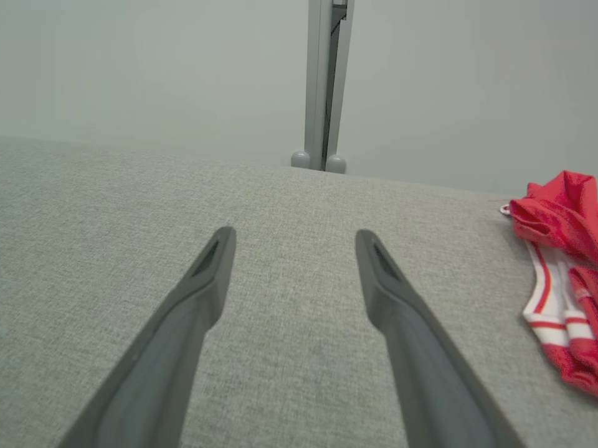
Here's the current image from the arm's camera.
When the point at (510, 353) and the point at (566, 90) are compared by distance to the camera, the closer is the point at (510, 353).
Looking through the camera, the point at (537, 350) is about 156 mm away.
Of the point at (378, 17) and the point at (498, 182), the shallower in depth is the point at (378, 17).
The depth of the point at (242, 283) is 181 mm.
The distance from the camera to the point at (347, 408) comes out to 131 mm.
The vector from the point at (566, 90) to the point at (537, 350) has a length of 463 mm.
